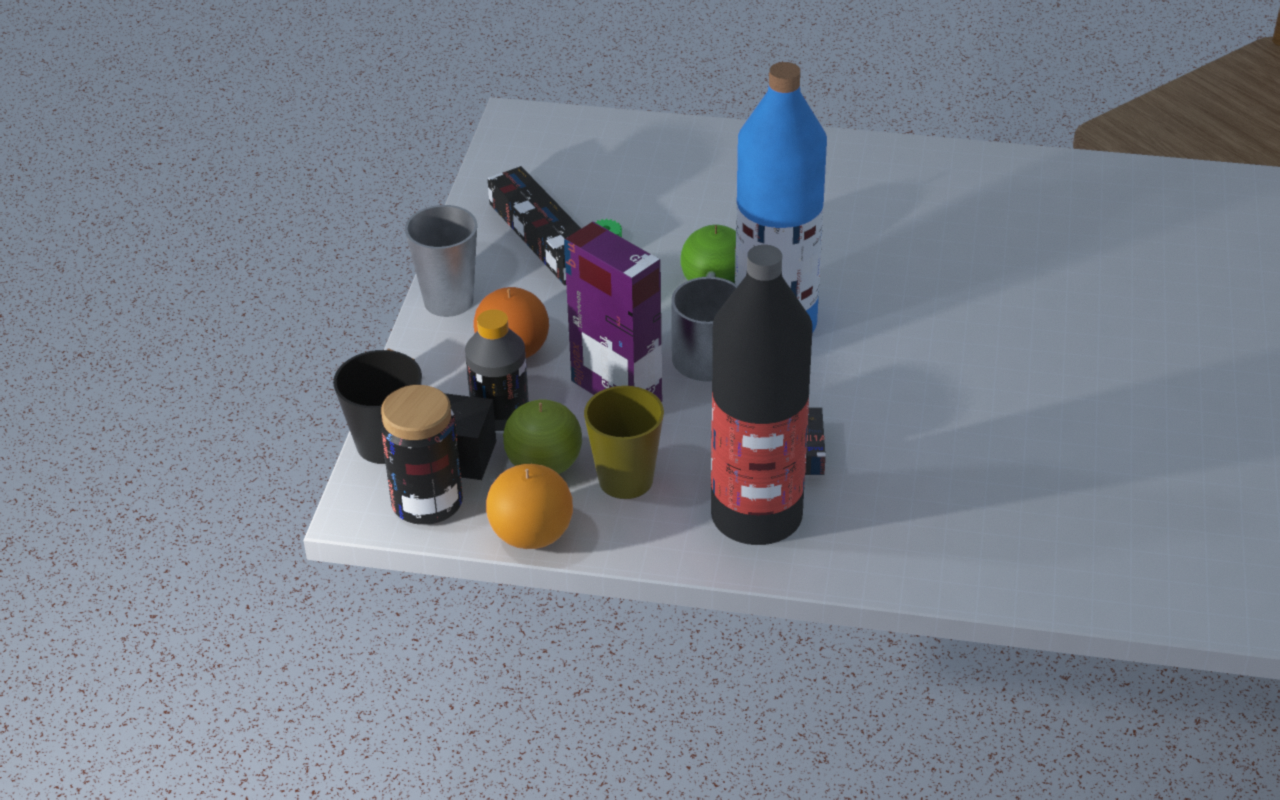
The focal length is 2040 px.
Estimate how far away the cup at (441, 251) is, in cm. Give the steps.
Physical span ≈ 11.7 cm
Edge pixels: (441, 205), (441, 315)
Span in the image = 315 - 205 = 110 px
Depth = focal length * physical span / span in the image = 2040 * 11.7 / 110 = 217.0 cm
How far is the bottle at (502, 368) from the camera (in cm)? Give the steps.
Physical span ≈ 5.8 cm
Edge pixels: (467, 372), (525, 367)
Span in the image = sqrt((525 - 467)^2 + (372 - 367)^2) = 58 px
Depth = focal length * physical span / span in the image = 2040 * 5.8 / 58 = 204.0 cm
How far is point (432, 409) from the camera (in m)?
1.885
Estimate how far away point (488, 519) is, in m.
1.909
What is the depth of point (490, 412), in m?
1.996
